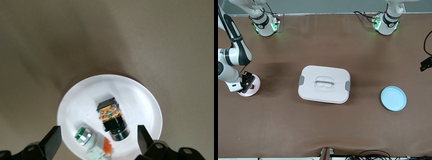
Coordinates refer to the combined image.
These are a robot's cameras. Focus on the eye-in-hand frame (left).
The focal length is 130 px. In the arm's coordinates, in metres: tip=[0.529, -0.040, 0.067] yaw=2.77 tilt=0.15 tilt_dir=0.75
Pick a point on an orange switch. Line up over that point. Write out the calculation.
Orange switch: pixel (112, 117)
Going straight down, the gripper lands at: (102, 110)
Gap right in the picture ≈ 0.016 m
Gap up in the picture ≈ -0.011 m
Picture right, in the arm's axes = (cos(yaw), sin(yaw)) = (cos(2.77), sin(2.77)) = (-0.932, 0.363)
Picture up, in the arm's axes = (-sin(yaw), cos(yaw)) = (-0.363, -0.932)
Move = gap right * picture right + gap up * picture up = 0.016 * (-0.932, 0.363) + (-0.011) * (-0.363, -0.932) = (-0.011, 0.016) m
Goal = tip + move = (0.529, -0.040) + (-0.011, 0.016) = (0.518, -0.024) m
Length of the move = sqrt((-0.011)^2 + 0.016^2) = 0.019 m
Lined up before moving (within 0.02 m)? 0.019 < 0.02, so yes
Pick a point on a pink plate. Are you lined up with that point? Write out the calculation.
Pink plate: pixel (83, 96)
Going straight down, the gripper lands at: (102, 110)
Gap right in the picture ≈ -0.034 m
Gap up in the picture ≈ 0.016 m
Picture right, in the arm's axes = (cos(yaw), sin(yaw)) = (cos(2.77), sin(2.77)) = (-0.932, 0.363)
Picture up, in the arm's axes = (-sin(yaw), cos(yaw)) = (-0.363, -0.932)
Move = gap right * picture right + gap up * picture up = -0.034 * (-0.932, 0.363) + 0.016 * (-0.363, -0.932) = (0.026, -0.027) m
Goal = tip + move = (0.529, -0.040) + (0.026, -0.027) = (0.555, -0.067) m
Length of the move = sqrt(0.026^2 + (-0.027)^2) = 0.037 m
Lined up (within 0.02 m)? 0.037 >= 0.02, so no
